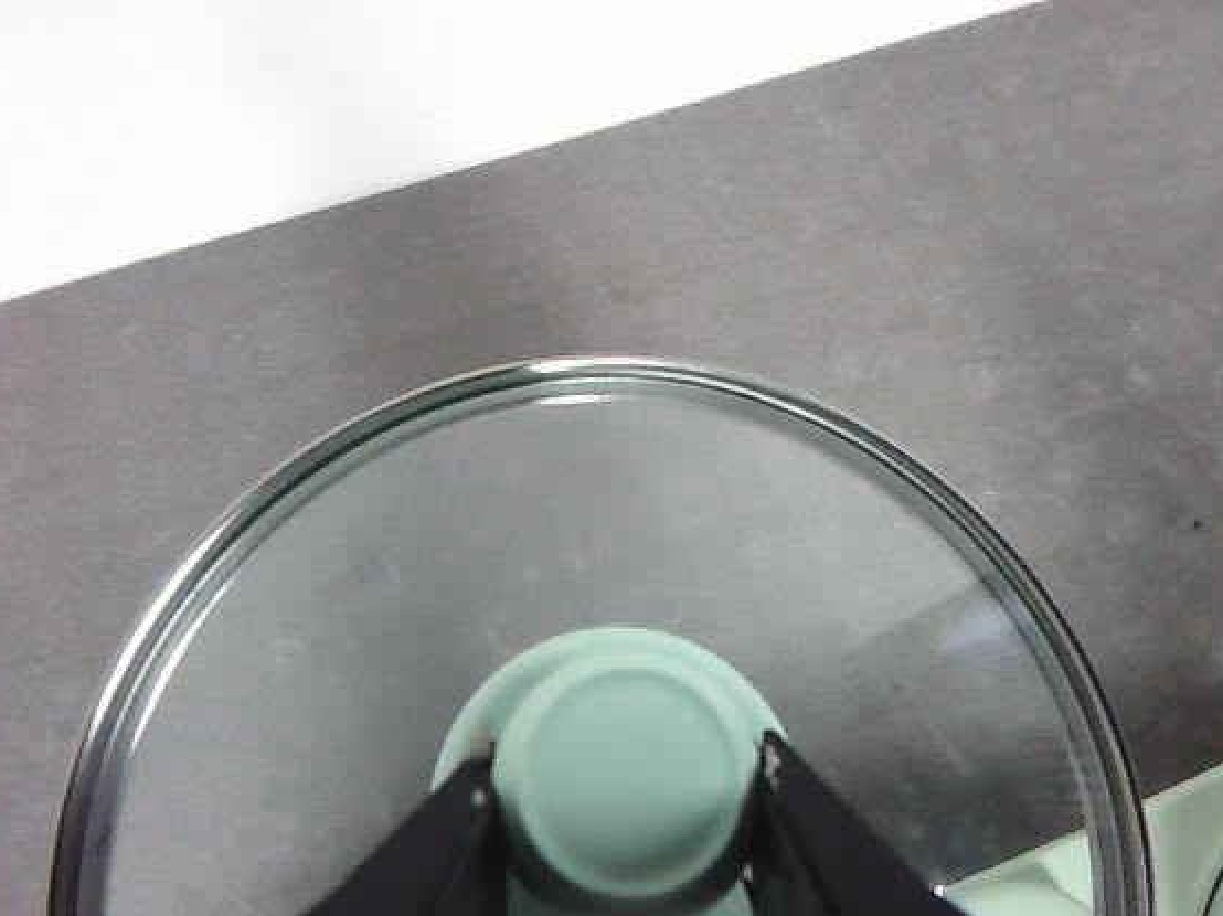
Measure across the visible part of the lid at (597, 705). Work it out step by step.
Physical size ≈ 15.3 cm
Opposite edges: (92, 729), (1093, 682)
Apparent size = √((1093 - 92)² + (729 - 682)²) = 1002 px
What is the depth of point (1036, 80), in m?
0.517
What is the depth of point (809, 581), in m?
0.385
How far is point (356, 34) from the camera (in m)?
0.431
